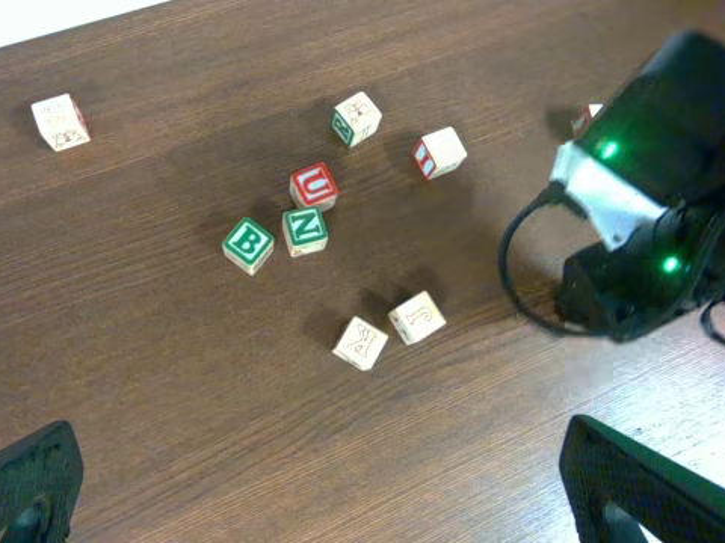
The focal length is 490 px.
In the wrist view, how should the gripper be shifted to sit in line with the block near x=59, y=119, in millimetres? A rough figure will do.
214 millimetres to the left, then 10 millimetres up
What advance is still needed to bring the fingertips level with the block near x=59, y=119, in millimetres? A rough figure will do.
337 millimetres
